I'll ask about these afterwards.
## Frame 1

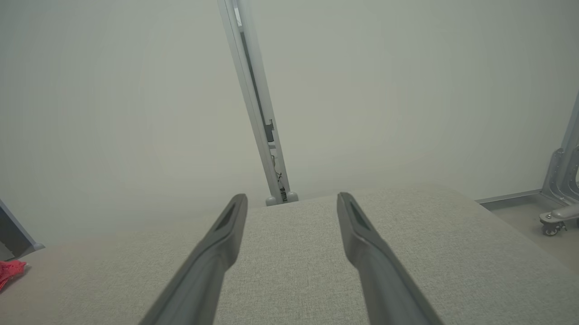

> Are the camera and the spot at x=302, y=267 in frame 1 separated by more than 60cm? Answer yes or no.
No.
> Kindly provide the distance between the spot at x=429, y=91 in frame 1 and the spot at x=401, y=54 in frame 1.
14cm.
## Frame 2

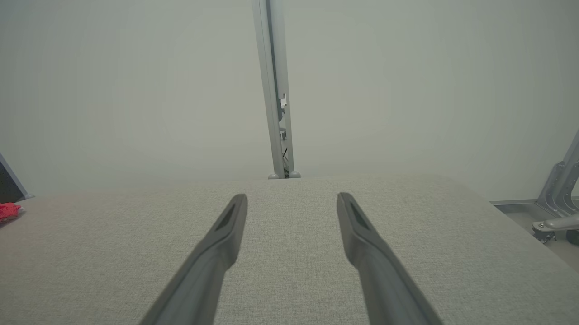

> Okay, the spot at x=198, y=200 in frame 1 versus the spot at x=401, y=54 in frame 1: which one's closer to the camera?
The spot at x=401, y=54 in frame 1.
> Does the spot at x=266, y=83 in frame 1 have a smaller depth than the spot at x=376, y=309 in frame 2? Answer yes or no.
No.
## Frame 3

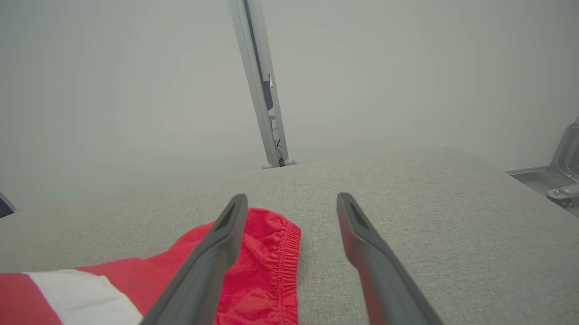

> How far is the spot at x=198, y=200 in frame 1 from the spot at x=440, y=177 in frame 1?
84cm.
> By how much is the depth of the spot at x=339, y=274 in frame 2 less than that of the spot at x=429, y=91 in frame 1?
39cm.
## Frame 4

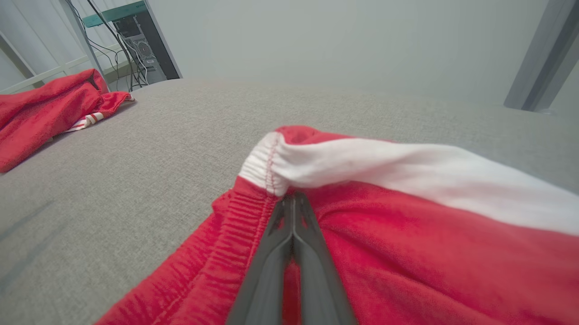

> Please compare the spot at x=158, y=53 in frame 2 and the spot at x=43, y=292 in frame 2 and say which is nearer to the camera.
The spot at x=43, y=292 in frame 2.
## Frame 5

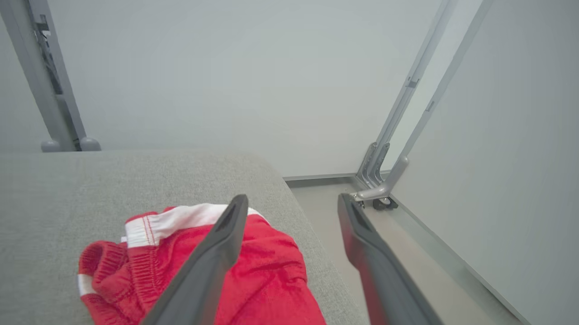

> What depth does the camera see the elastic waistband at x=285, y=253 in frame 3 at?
20cm.
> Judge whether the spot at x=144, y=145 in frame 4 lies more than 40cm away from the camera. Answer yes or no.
No.
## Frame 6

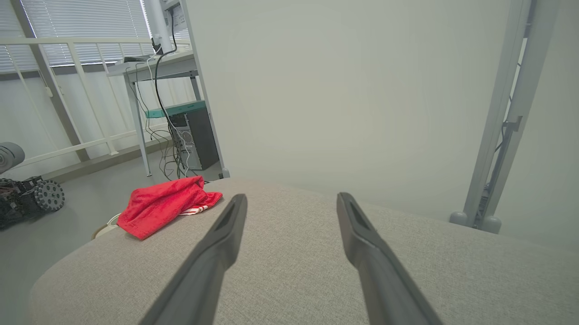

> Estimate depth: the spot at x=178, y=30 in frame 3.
54cm.
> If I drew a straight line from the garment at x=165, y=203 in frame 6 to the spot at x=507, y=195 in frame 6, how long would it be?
80cm.
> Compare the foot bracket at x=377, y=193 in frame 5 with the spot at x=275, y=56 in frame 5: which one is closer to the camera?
The spot at x=275, y=56 in frame 5.
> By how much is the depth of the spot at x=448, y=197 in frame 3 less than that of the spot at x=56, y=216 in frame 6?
98cm.
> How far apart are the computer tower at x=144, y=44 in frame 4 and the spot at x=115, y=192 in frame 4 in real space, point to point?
142cm.
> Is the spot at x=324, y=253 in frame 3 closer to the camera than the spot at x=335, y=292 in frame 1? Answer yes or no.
Yes.
